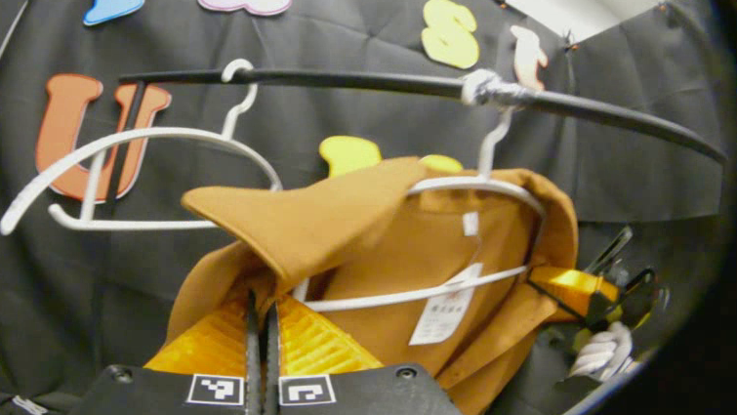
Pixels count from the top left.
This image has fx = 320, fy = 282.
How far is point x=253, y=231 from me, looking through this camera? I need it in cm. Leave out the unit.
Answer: 11.3
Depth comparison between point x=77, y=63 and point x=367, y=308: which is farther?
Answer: point x=77, y=63
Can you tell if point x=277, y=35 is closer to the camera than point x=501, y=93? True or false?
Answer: false
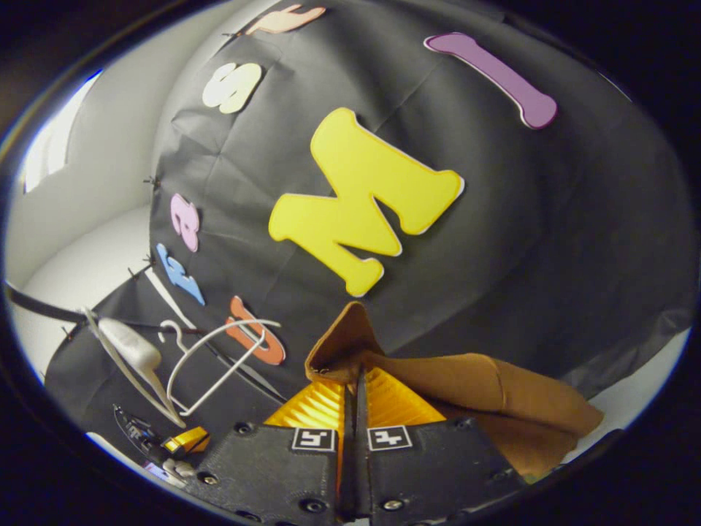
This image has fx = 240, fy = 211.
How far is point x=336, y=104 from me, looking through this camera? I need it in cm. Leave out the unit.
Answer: 36.0
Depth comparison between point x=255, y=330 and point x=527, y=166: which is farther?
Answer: point x=255, y=330
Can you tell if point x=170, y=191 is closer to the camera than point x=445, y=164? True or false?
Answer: false
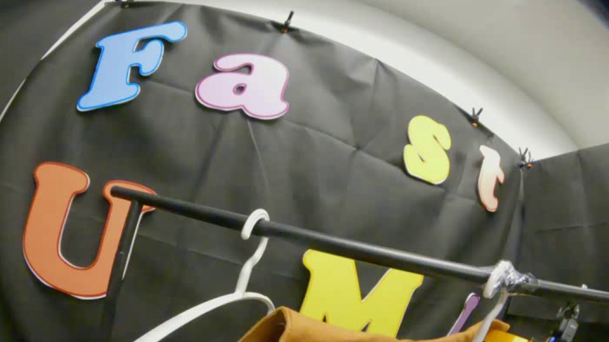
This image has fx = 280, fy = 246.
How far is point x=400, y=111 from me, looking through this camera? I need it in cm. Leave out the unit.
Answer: 74.8
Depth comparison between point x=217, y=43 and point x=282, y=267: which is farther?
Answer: point x=217, y=43
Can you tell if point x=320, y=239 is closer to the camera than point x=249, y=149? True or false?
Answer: true
